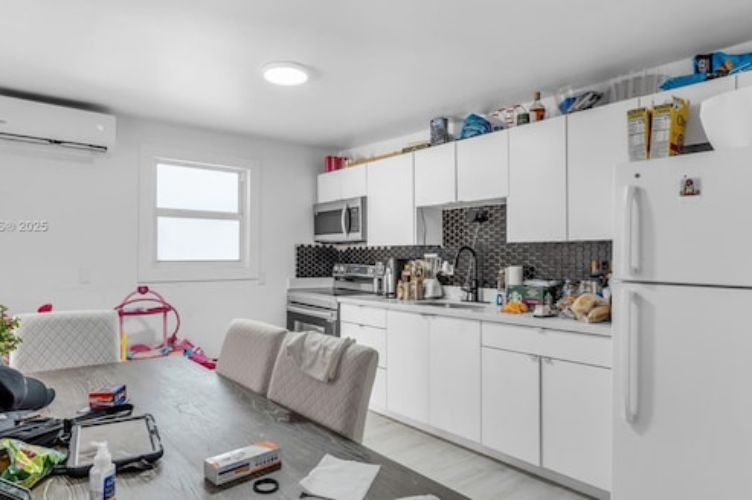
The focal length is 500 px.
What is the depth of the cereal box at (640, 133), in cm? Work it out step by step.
Endpoints: (638, 107), (638, 160)
Actual span ≈ 26.1 cm
Span in pixels = 160 - 107 = 53 px
Depth = focal length * actual span / span in pixels = 500 * 26.1 / 53 = 246.2 cm
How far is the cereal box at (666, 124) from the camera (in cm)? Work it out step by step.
Endpoints: (672, 97), (669, 156)
Actual span ≈ 27.9 cm
Span in pixels = sqrt((672 - 669)^2 + (156 - 97)^2) = 59 px
Depth = focal length * actual span / span in pixels = 500 * 27.9 / 59 = 236.4 cm
